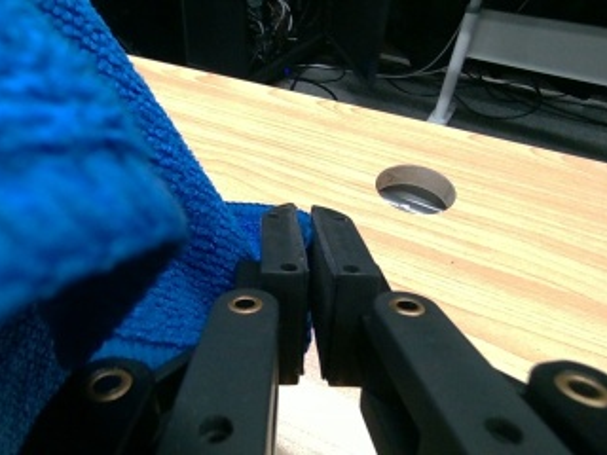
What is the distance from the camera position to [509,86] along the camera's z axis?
1.68 m

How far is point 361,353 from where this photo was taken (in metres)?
0.08

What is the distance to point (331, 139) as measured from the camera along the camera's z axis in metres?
0.31

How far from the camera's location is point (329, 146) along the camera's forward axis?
0.30 meters

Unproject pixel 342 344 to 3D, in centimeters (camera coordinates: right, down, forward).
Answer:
(0.7, 2.3, 8.2)

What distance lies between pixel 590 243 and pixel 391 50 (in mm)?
1713

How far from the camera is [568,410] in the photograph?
0.05m

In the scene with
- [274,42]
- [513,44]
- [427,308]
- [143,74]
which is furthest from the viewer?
[274,42]

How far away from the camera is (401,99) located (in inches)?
64.50

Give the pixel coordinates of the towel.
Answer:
(10, 190)

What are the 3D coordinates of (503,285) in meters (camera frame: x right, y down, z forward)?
(0.101, 0.030, 0.218)

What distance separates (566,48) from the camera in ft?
4.00

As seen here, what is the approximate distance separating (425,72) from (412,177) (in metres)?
1.60

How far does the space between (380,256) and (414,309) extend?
15.7cm

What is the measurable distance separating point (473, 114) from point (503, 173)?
1.40 metres

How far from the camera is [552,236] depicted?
0.803 feet

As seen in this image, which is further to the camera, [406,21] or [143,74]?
[406,21]

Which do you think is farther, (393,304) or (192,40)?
(192,40)
